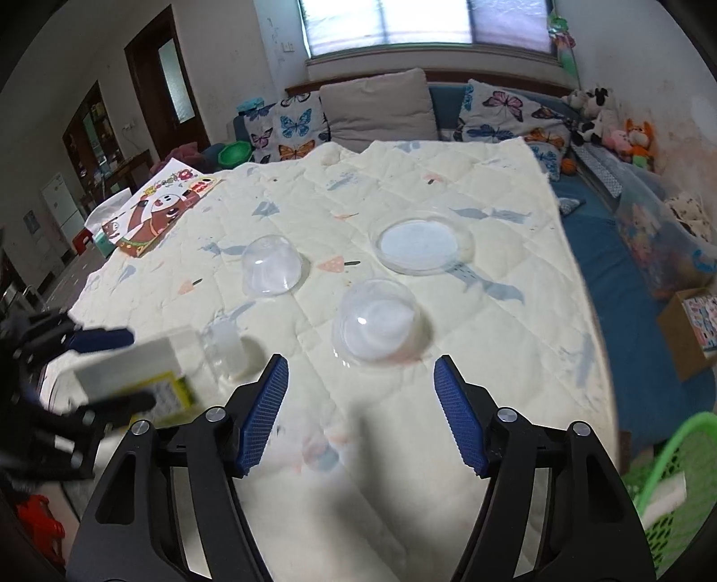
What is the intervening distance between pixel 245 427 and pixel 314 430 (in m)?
0.095

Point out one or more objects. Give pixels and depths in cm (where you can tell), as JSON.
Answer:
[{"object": "cartoon picture book", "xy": [157, 211], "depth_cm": 44.1}, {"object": "flat lid", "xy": [421, 247], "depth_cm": 25.6}, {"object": "cream quilt", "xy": [493, 188], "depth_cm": 31.5}, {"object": "green basket", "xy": [672, 484]}]

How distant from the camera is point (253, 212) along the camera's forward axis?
1.218 ft

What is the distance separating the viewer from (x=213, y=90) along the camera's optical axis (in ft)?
4.968

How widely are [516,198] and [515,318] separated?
0.189 metres

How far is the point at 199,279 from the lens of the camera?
281 mm

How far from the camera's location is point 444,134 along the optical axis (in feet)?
4.149

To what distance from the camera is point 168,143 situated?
209.7 cm

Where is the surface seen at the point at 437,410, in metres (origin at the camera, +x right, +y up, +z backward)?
(0.046, -0.074, -0.151)

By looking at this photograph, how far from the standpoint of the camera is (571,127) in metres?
0.914

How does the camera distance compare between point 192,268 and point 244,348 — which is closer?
point 244,348

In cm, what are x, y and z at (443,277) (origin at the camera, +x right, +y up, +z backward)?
(6.9, 1.0, -22.5)

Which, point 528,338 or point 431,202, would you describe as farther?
point 431,202

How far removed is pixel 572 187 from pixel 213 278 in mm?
1325

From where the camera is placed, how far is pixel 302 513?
4.56 inches

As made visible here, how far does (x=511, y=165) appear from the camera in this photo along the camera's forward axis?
340 millimetres

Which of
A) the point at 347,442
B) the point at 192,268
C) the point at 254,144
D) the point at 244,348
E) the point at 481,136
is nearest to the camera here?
the point at 347,442

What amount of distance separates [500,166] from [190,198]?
58.1 centimetres
